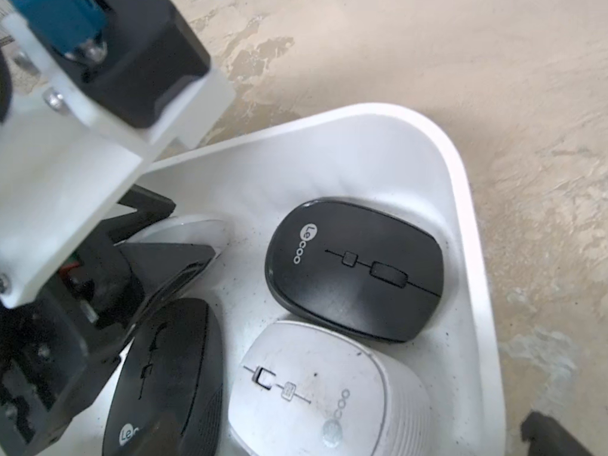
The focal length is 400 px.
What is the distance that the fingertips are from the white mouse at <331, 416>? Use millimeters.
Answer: Roughly 73 mm.
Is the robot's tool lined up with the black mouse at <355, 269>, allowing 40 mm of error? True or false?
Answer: true
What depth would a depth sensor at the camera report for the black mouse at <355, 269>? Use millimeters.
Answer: Maybe 194 mm.
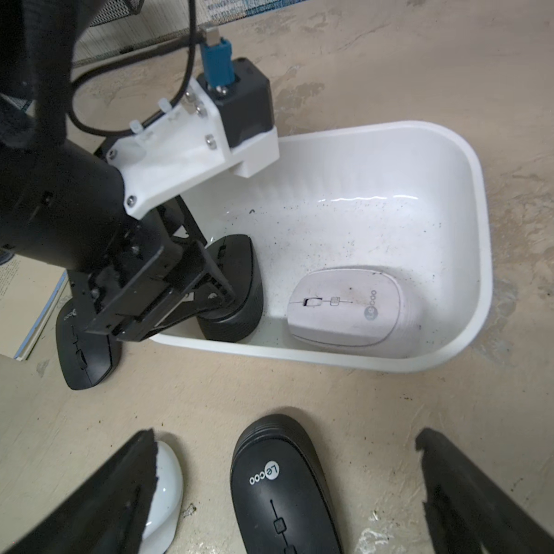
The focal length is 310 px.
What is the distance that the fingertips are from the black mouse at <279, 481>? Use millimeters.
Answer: Roughly 118 mm.
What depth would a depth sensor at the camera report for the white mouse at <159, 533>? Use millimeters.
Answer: Maybe 220 mm.
